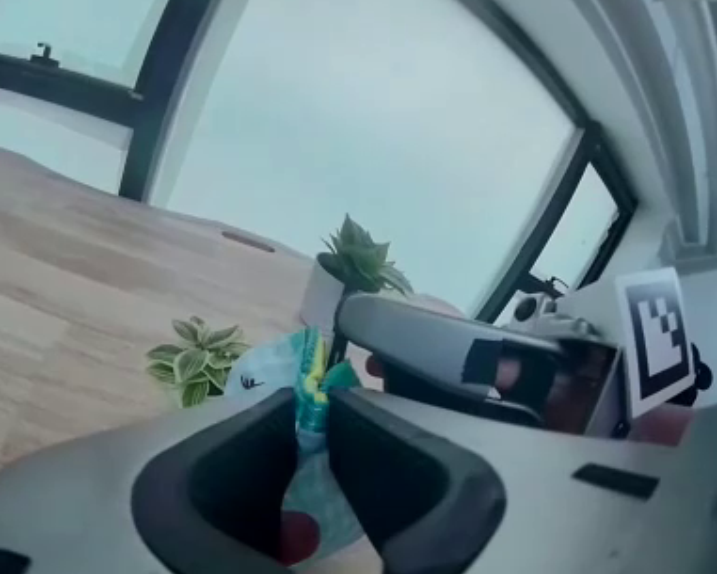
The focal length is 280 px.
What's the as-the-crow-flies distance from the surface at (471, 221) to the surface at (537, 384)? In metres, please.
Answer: 1.200
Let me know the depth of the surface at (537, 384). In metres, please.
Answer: 0.123
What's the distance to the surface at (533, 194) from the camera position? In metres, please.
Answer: 1.250
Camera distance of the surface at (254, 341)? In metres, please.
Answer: 0.336
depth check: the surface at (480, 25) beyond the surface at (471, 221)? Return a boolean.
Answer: false
